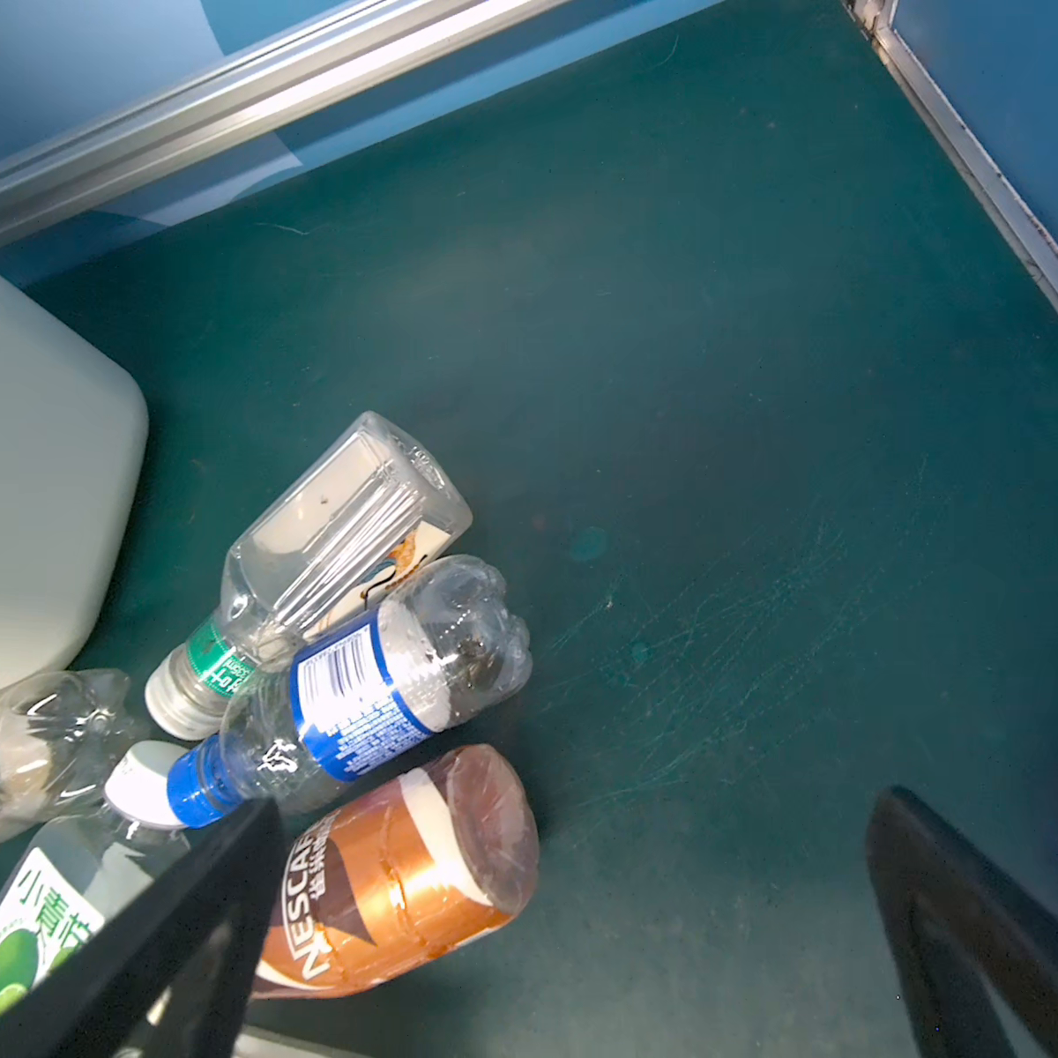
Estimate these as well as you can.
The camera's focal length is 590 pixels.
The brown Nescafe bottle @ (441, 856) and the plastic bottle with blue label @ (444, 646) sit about seven centimetres from each other.
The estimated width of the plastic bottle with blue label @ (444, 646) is five centimetres.
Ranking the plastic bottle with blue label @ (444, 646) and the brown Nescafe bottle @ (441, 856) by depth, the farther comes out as the plastic bottle with blue label.
